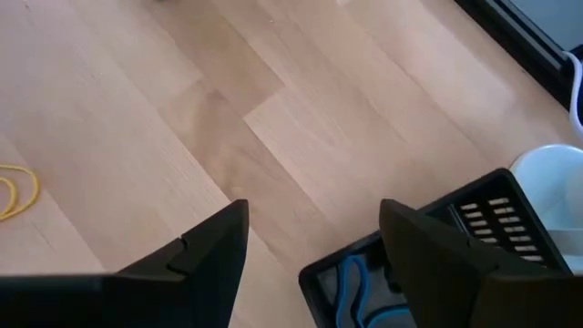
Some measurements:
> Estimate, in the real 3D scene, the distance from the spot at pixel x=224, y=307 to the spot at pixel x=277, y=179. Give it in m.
0.153 metres
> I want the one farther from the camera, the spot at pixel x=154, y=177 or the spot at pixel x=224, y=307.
the spot at pixel x=154, y=177
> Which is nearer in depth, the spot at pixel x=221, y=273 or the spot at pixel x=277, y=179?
the spot at pixel x=221, y=273
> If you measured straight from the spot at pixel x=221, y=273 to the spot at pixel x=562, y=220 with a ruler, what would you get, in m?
0.268 metres
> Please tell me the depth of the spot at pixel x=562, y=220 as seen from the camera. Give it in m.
0.222 metres
